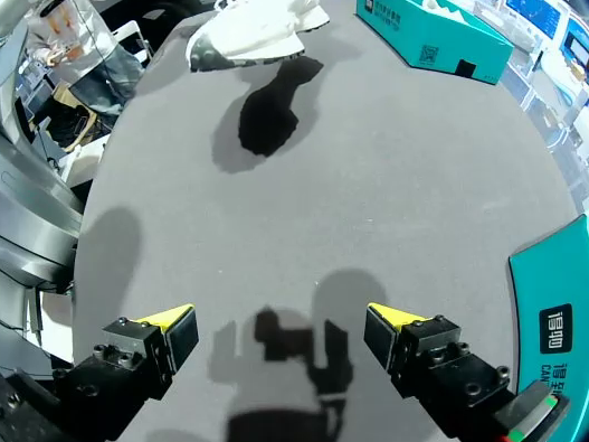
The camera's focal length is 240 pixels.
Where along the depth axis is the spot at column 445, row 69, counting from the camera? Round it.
36 centimetres
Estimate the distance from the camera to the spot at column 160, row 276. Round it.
23 centimetres
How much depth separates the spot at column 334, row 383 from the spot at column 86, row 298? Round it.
4 centimetres
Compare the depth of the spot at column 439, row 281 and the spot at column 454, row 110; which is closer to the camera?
the spot at column 439, row 281
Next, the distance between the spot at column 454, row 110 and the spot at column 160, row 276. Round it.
52 centimetres
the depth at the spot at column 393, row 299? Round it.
21 centimetres
